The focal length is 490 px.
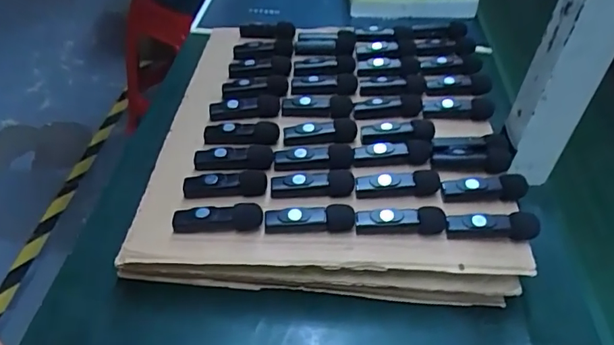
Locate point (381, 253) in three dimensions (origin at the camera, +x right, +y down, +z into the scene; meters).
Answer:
(0.053, 0.057, 0.351)

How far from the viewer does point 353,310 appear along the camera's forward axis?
1.219ft

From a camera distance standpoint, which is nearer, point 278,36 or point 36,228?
point 278,36

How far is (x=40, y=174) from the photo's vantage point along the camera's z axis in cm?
140.8

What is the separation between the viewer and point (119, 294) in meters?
0.377

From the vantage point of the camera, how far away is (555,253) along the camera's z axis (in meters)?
0.401

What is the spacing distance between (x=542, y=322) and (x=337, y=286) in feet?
0.489

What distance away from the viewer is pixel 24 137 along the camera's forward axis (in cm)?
157.0

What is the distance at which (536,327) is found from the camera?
1.155 ft

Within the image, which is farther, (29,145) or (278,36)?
(29,145)

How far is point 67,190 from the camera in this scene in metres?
1.431

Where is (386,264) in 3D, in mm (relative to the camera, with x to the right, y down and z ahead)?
(56, 65, 346)

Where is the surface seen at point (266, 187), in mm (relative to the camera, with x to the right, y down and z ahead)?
(-32, 12, 392)

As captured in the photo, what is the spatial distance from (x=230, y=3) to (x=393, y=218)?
1.911 ft

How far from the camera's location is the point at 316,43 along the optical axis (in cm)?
54.4

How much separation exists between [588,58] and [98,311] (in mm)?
409

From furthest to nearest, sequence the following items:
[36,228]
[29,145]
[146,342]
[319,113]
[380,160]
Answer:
1. [29,145]
2. [36,228]
3. [319,113]
4. [380,160]
5. [146,342]

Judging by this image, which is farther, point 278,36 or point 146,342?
point 278,36

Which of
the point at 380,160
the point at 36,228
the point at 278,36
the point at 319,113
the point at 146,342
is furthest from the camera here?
the point at 36,228

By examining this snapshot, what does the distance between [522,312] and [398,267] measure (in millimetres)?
100

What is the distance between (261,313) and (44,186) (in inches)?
48.87

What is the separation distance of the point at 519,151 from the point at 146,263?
12.65 inches

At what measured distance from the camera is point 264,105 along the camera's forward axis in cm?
46.1
